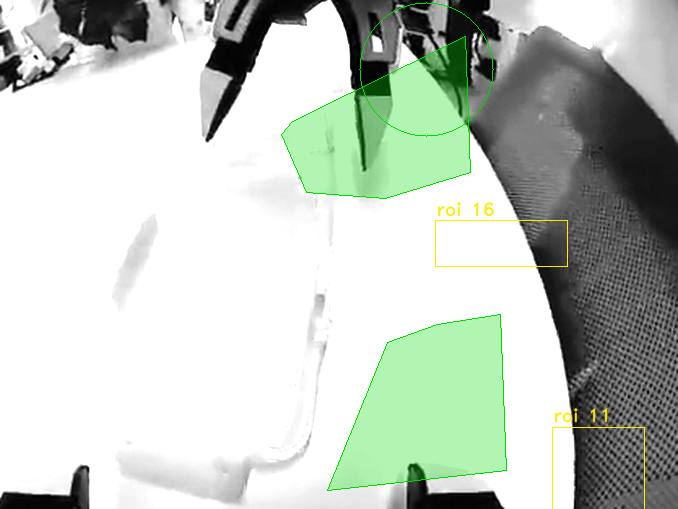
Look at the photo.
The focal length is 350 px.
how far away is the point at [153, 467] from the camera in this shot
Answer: Depth: 4.6 inches.
